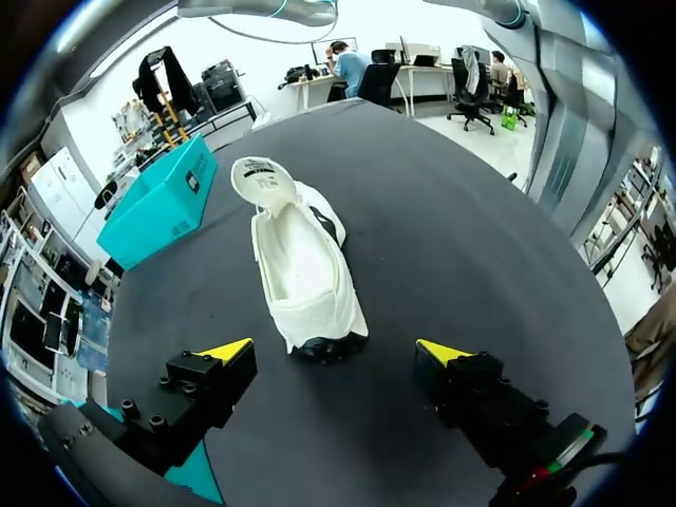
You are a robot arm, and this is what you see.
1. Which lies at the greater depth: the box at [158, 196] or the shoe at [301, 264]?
box
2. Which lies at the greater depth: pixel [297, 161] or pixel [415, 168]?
pixel [297, 161]
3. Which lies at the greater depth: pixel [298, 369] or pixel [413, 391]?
pixel [298, 369]
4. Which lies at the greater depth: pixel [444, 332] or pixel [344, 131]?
pixel [344, 131]
